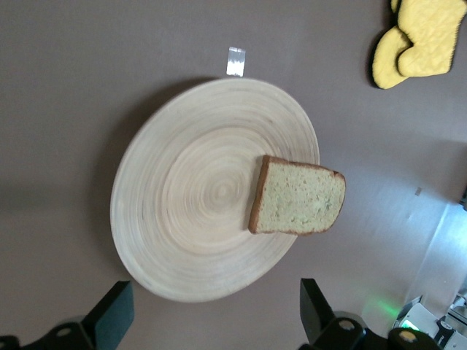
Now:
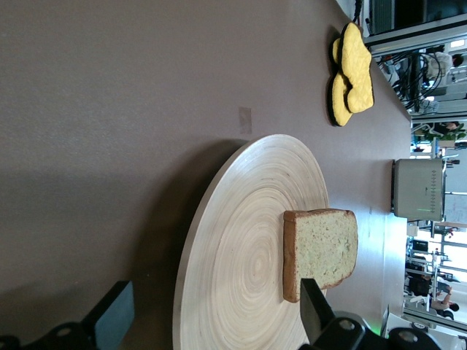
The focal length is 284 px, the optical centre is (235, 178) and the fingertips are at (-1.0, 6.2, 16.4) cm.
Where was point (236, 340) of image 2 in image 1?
[184, 239]
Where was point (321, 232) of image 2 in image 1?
[297, 183]
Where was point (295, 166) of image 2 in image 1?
[280, 115]
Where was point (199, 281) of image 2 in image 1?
[146, 179]
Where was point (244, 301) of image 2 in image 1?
[201, 214]
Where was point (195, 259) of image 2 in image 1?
[139, 159]
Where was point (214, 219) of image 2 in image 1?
[166, 137]
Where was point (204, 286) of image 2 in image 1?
[153, 184]
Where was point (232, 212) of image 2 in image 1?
[194, 138]
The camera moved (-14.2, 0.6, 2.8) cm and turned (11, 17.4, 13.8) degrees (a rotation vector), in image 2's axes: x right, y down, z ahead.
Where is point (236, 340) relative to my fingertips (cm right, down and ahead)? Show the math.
In image 1: (184, 239)
Lens distortion: small
Corrected for the turn = (184, 239) rotated by (-11, -17.4, -13.8) degrees = (107, 333)
Disparity in x = 107 - 236 = -129 px
Pixels from centre = 107 - 235 = -128 px
Depth = (focal length * move right - pixels from centre * move ahead) / disparity = (284 * (-14.2) - (-128) * 2.8) / (-129) = (-4032.8 - (-358.4)) / (-129) = -3674.4 / (-129) = 28.5 cm
Right of the camera ≈ 0.0 cm
Down from the camera ≈ 16.5 cm
From the fingertips = (right, down, depth) - fingertips = (0.0, 16.5, 28.5) - (-1.0, 6.2, 16.4) = (1.0, 10.3, 12.1) cm
Between the fingers? no
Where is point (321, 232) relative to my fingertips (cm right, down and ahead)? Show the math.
In image 1: (297, 183)
Lens distortion: small
Corrected for the turn = (297, 183) rotated by (-11, -17.4, -13.8) degrees = (217, 233)
Disparity in x = 217 - 321 = -104 px
Pixels from centre = 217 - 235 = -18 px
Depth = (focal length * move right - pixels from centre * move ahead) / disparity = (284 * (-14.2) - (-18) * 2.8) / (-104) = (-4032.8 - (-50.4)) / (-104) = -3982.4 / (-104) = 38.3 cm
Right of the camera = (x - centre x) * depth / focal length = (321 - 235) * 38.3 / 284 = 11.6 cm
Down from the camera = (y - centre y) * depth / focal length = (232 - 178) * 38.3 / 284 = 7.3 cm
From the fingertips = (right, down, depth) - fingertips = (11.6, 7.3, 38.3) - (-1.0, 6.2, 16.4) = (12.6, 1.1, 21.9) cm
Between the fingers? no
